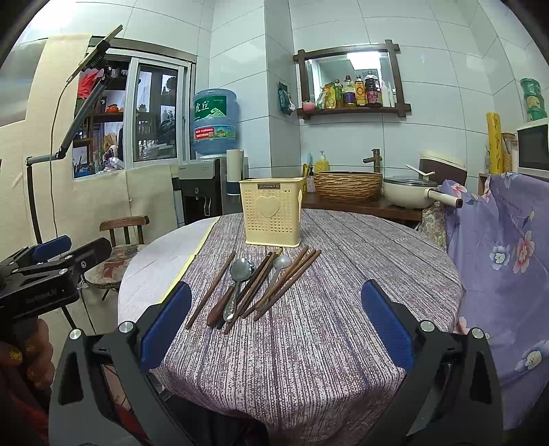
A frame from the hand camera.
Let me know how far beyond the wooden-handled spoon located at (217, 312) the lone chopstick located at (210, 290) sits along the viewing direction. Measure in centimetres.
6.0cm
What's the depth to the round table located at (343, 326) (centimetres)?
22.7cm
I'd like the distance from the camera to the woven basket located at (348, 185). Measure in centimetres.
93.7cm
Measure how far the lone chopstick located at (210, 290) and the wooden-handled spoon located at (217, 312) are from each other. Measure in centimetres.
6.7cm
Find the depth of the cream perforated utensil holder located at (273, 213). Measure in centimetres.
47.7cm
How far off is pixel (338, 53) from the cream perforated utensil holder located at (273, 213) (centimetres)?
134.8cm
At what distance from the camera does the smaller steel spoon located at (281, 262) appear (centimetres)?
39.0cm
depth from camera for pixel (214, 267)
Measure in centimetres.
39.8cm
